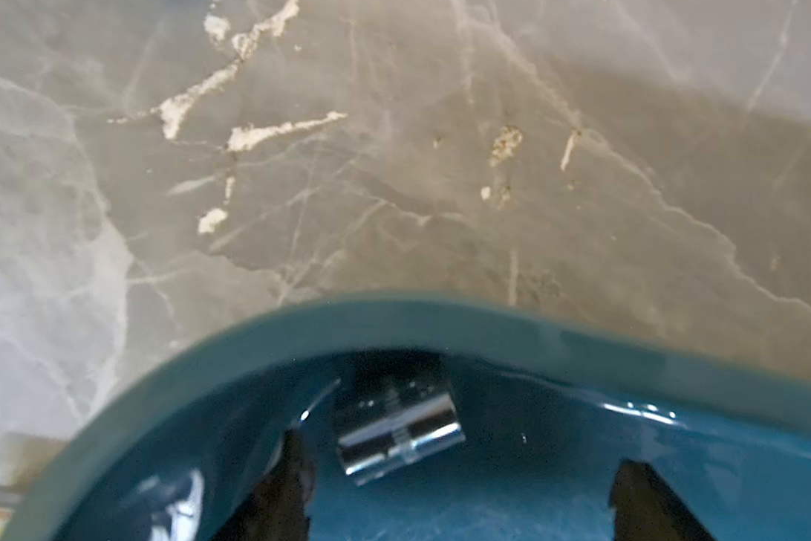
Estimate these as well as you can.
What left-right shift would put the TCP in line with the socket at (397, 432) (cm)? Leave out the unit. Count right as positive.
-1.2

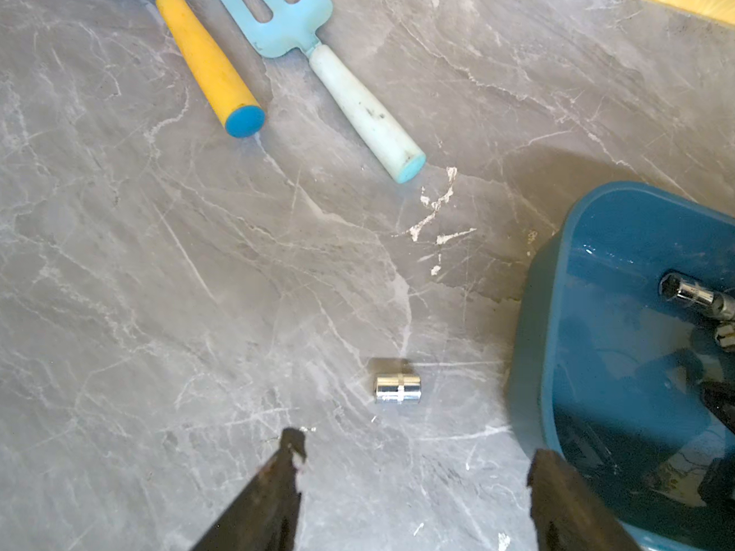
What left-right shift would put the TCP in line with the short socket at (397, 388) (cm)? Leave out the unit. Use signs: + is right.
-0.6

